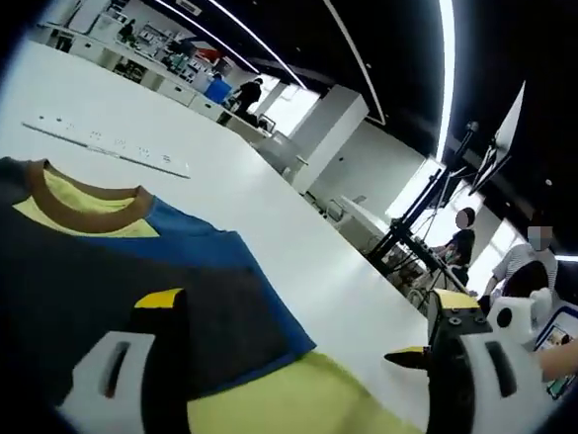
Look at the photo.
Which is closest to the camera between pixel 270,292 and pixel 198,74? The closer one is pixel 270,292.
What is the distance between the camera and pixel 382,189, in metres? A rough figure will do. Maybe 4.2 m.
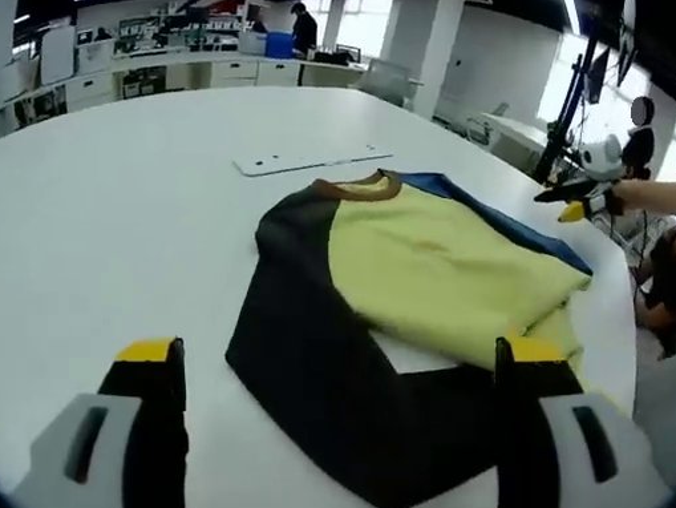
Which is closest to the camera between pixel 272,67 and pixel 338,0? The closer one is pixel 272,67.
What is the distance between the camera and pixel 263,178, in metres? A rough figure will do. Maybe 0.3 m.
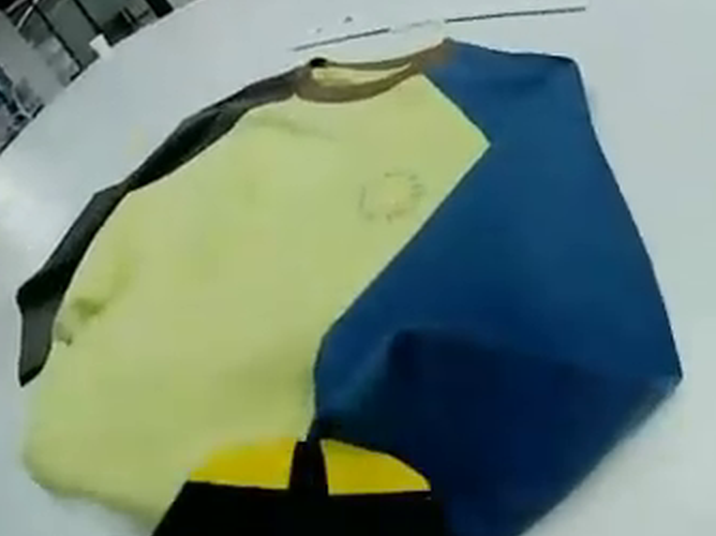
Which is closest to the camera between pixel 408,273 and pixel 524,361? The closer one is pixel 524,361.
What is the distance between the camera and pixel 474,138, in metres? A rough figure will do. Maybe 0.2 m.
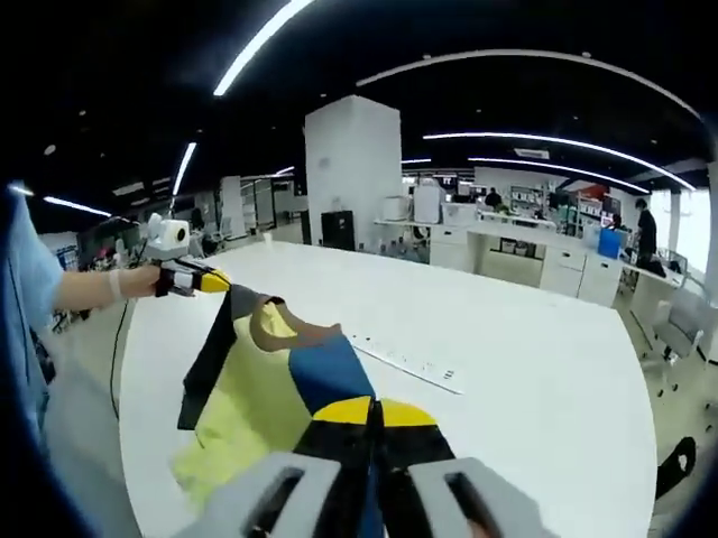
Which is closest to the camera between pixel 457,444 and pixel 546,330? The closer one is pixel 457,444.
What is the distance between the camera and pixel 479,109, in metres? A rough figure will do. Maybe 2.8 m.
